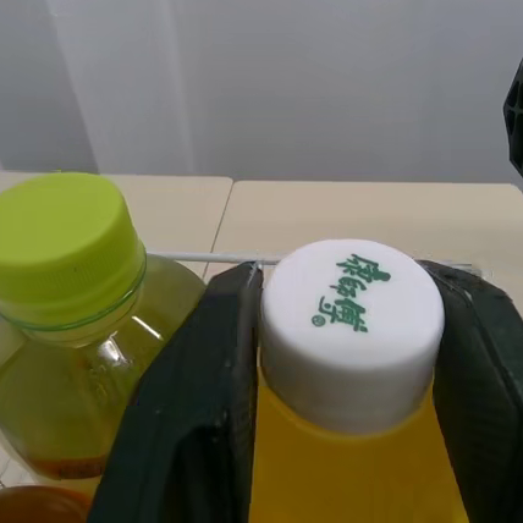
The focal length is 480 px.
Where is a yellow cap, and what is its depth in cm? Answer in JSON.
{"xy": [55, 245], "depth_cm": 9.1}
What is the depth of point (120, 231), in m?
0.099
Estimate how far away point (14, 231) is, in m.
0.094
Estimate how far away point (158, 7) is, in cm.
94.1
